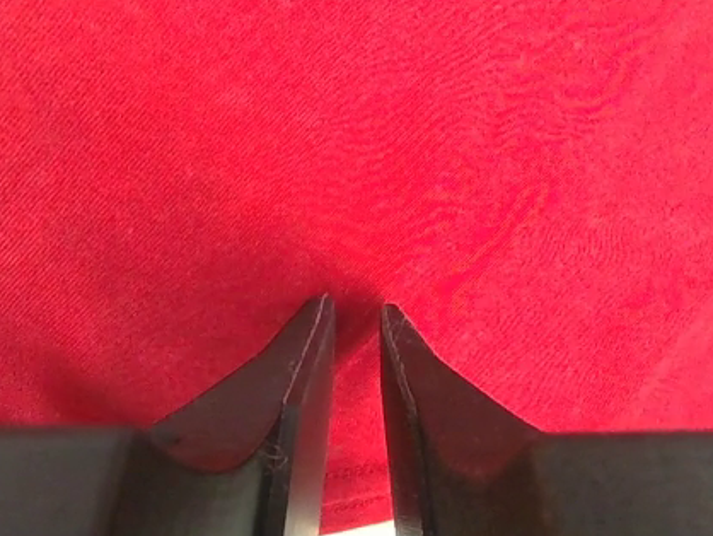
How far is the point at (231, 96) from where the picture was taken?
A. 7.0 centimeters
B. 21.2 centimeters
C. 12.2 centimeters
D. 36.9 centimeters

C

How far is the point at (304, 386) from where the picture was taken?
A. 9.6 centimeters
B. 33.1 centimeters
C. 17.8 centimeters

A

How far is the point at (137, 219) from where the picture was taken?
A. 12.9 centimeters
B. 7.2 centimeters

A

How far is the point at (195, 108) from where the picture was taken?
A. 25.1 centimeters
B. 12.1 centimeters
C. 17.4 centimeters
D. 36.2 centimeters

B

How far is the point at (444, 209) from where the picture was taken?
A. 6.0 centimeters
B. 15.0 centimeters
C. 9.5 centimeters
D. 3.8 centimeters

B

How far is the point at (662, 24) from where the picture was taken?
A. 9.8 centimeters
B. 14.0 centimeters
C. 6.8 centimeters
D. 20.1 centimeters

B

